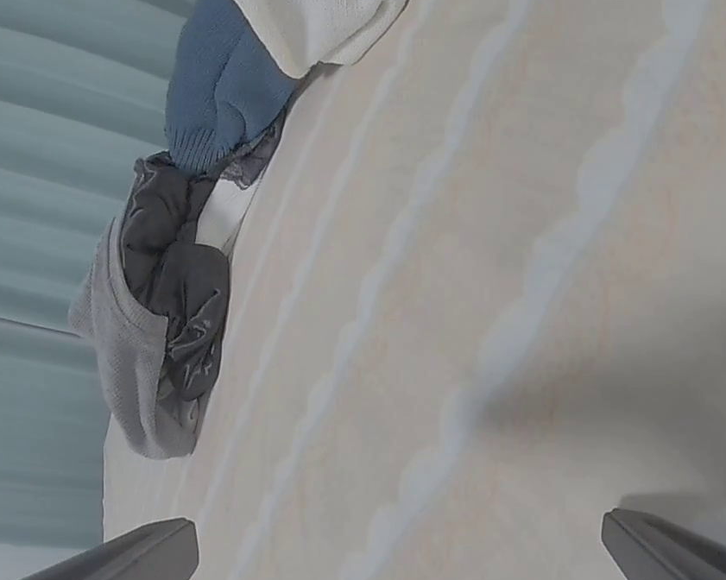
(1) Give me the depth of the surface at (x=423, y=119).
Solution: 18.8 centimeters
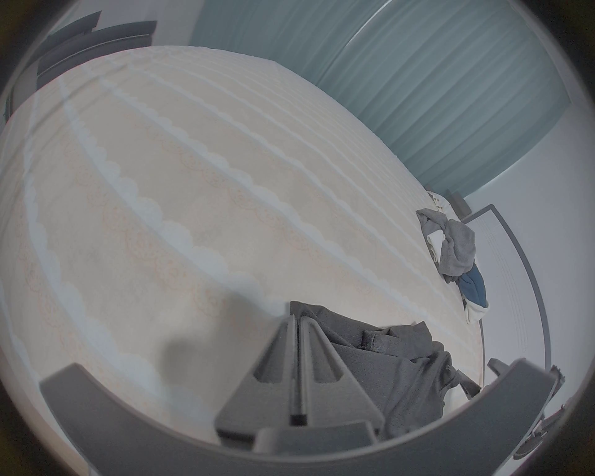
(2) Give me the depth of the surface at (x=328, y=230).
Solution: 16.6 centimeters
